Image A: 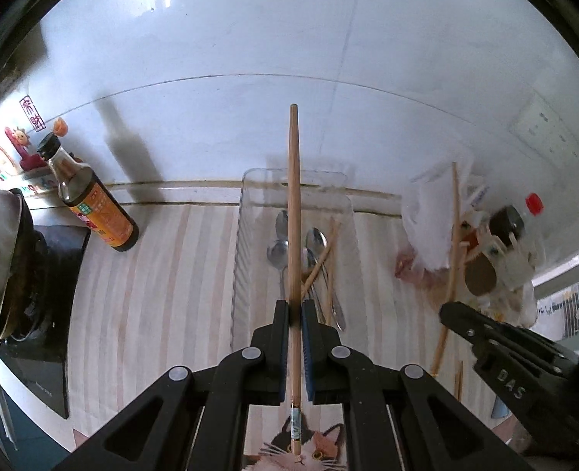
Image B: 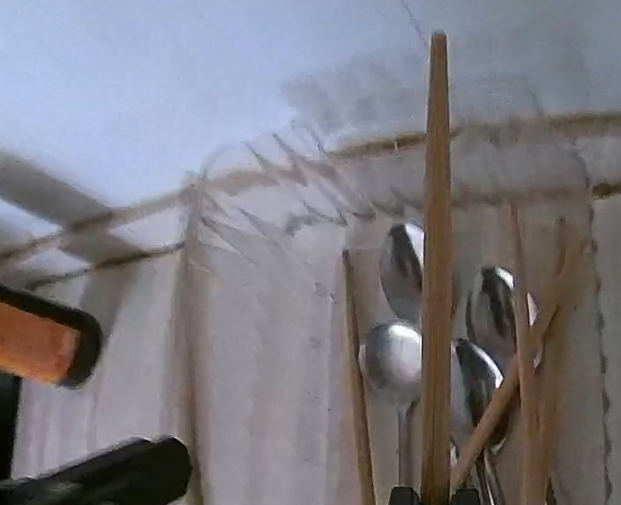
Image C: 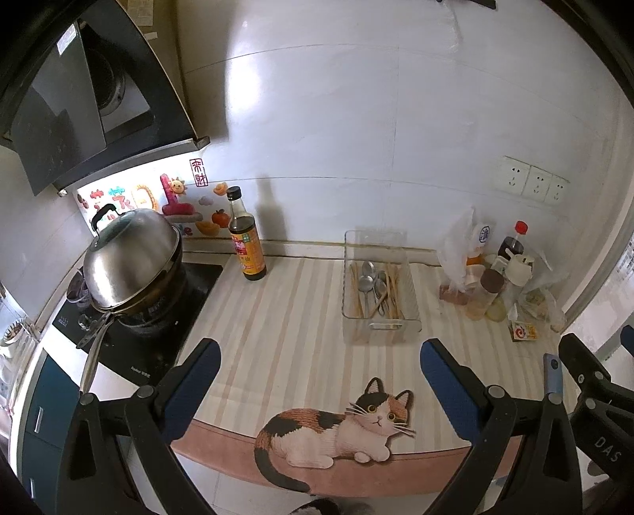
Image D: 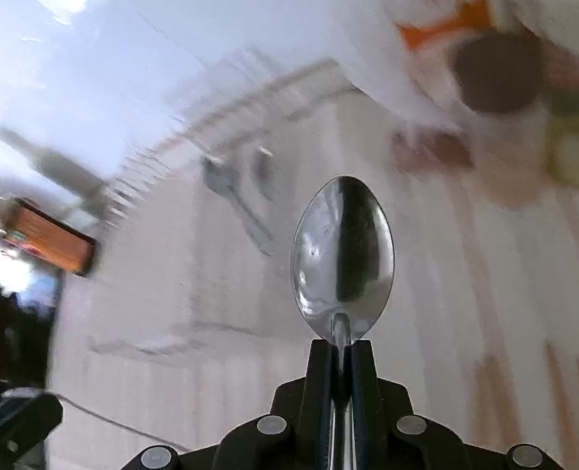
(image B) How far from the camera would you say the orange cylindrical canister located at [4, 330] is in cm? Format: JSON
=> {"answer_cm": 32.6}
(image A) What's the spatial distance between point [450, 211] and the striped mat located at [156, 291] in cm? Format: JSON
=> {"answer_cm": 43.3}
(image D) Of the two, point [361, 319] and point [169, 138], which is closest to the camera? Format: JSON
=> {"answer": "point [361, 319]"}
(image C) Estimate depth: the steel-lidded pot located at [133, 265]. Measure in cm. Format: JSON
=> {"answer_cm": 38.2}
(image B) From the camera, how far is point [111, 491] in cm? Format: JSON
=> {"answer_cm": 12.2}
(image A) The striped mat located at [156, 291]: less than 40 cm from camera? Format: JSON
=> {"answer": true}
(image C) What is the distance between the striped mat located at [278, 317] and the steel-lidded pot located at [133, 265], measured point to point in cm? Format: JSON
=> {"answer_cm": 33.0}
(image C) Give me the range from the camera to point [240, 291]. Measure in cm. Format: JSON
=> {"answer_cm": 56.7}
